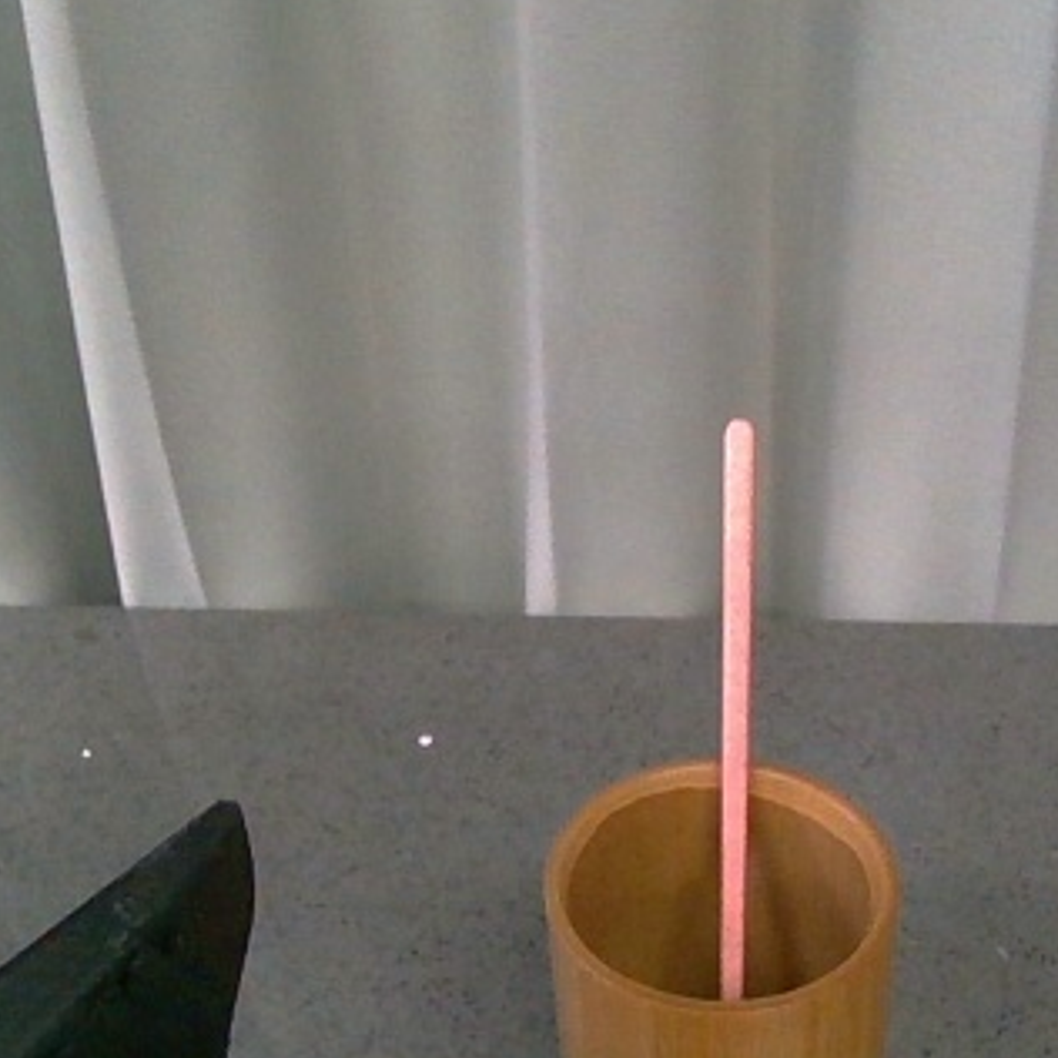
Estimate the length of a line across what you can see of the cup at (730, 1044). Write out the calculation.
Real size: about 7.5 cm
Edge pixels: (560, 1044), (882, 1044)
Apparent size = 882 - 560 = 322 px
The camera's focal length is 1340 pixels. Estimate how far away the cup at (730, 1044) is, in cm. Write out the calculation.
Distance = focal length * real size / apparent size = 1340 * 7.5 / 322 = 31.2 cm
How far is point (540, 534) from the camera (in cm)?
63.9
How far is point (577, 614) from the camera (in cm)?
65.5
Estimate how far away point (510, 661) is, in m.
0.619
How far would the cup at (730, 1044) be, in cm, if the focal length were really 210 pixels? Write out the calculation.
Distance = focal length * real size / apparent size = 210 * 7.5 / 322 = 4.9 cm
